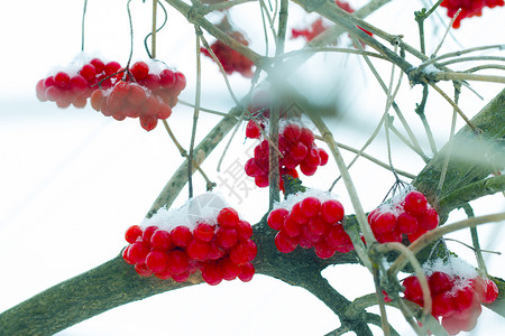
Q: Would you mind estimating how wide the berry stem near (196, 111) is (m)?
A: 0.002m
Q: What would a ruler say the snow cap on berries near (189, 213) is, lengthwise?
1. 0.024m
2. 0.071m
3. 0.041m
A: 3
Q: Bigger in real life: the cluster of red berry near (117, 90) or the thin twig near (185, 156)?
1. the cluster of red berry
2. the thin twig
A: 1
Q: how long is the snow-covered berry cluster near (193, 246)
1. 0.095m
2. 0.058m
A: 2
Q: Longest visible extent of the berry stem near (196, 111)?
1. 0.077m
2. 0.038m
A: 1
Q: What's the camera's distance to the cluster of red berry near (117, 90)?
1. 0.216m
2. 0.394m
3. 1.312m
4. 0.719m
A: 2
